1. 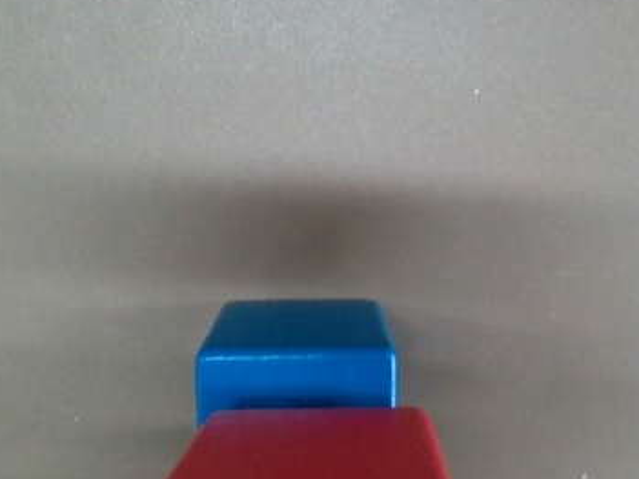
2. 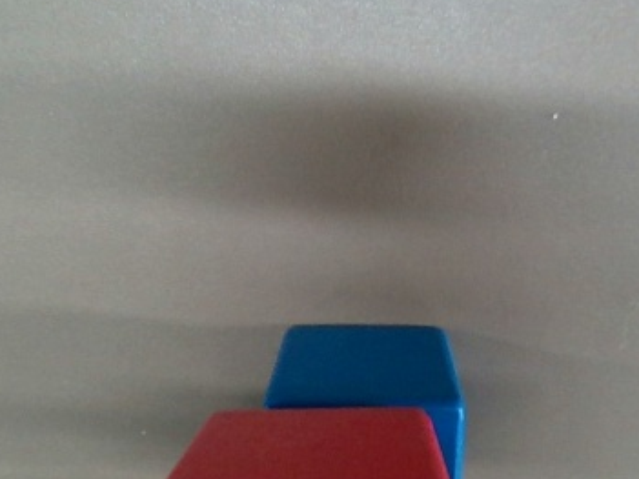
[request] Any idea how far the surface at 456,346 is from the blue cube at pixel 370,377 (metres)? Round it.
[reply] 0.04 m
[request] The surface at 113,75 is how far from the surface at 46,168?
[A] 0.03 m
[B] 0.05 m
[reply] A
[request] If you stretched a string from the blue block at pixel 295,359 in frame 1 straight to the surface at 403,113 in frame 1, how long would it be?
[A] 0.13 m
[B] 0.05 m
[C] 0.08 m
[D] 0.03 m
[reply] C
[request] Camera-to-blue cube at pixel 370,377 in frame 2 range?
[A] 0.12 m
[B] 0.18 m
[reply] B
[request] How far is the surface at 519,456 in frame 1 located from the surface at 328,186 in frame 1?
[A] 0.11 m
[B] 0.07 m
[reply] A
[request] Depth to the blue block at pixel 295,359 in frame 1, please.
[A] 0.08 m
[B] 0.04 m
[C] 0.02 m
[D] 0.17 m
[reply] D
